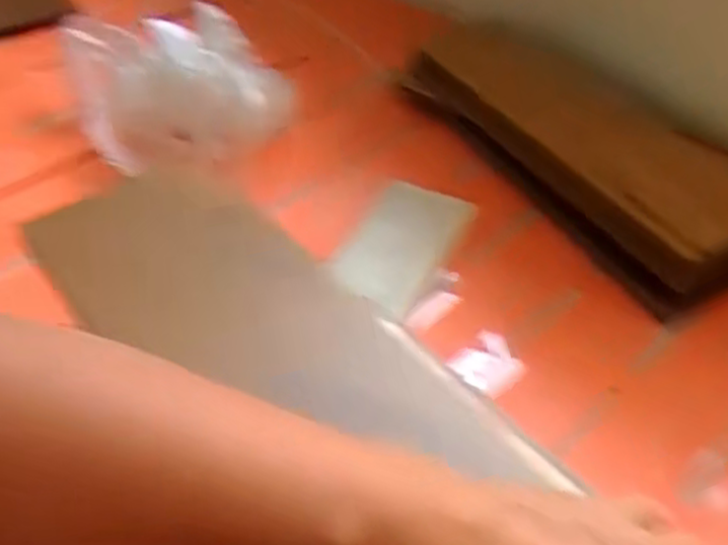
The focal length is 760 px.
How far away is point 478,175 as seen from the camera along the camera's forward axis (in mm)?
876

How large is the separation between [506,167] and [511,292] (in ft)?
0.56

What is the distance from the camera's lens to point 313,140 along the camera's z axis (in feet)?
3.13

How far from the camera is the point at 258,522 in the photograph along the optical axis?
267 mm

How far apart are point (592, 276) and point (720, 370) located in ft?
0.50

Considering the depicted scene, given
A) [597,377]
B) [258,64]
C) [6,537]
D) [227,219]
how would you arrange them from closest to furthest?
[6,537] < [227,219] < [597,377] < [258,64]

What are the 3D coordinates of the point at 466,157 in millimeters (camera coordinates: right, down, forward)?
(122, -136, 901)

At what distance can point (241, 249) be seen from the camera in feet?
1.79

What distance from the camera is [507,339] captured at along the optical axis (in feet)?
2.47

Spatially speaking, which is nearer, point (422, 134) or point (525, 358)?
point (525, 358)

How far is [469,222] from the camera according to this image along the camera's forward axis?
83.0cm

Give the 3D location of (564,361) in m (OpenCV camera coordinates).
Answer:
(0.193, 0.086, 0.736)

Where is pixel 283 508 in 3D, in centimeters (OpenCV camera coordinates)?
(-2.8, 8.3, 26.9)

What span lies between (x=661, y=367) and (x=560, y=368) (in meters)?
0.10

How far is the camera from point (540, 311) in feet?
2.53

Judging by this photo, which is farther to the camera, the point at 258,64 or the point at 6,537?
the point at 258,64

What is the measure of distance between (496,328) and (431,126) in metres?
0.31

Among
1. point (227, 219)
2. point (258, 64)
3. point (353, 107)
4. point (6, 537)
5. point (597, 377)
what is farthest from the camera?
point (353, 107)

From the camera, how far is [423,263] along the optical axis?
791mm

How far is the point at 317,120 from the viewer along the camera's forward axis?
37.16 inches

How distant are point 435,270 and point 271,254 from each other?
0.907 feet

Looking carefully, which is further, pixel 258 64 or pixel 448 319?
pixel 258 64

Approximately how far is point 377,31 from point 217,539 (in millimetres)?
1240
